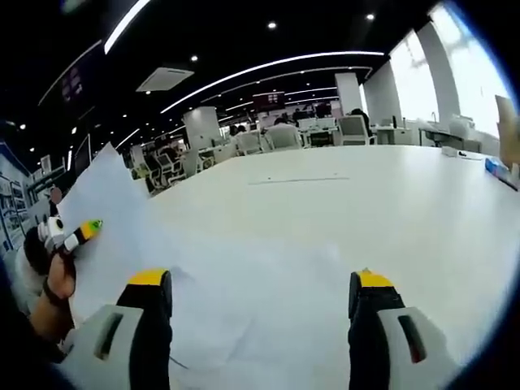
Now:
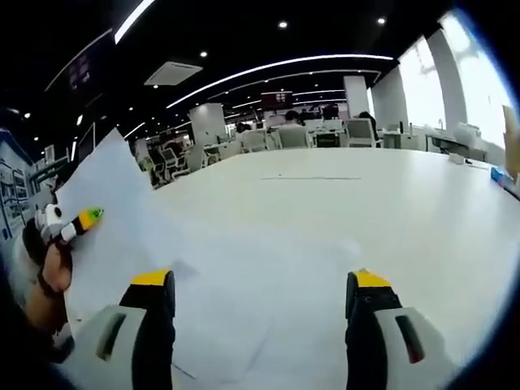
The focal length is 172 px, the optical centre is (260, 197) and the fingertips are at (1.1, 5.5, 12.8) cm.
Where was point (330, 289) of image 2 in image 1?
[325, 292]
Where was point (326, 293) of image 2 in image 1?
[321, 296]
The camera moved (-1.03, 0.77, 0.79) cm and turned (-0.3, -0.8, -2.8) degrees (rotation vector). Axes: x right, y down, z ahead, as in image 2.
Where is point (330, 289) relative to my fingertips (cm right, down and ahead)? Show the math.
Match in image 1: (325, 292)
Lens distortion: too large to triangulate
Depth by eye ~ 13.8 cm
Right of the camera ~ 6.8 cm
Down from the camera ~ 8.9 cm
Offset = (right, down, depth) - fingertips = (6.8, 8.9, 13.8) - (1.1, 5.5, 12.8) = (5.7, 3.4, 1.0) cm
Between the fingers? no
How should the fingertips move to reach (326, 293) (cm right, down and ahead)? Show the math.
Match in image 1: (321, 296)
Lens distortion: too large to triangulate
Depth by eye ~ 13.4 cm
Right of the camera ~ 6.2 cm
Down from the camera ~ 9.1 cm
Offset = (right, down, depth) - fingertips = (6.2, 9.1, 13.4) - (1.1, 5.5, 12.8) = (5.1, 3.6, 0.6) cm
Between the fingers? no
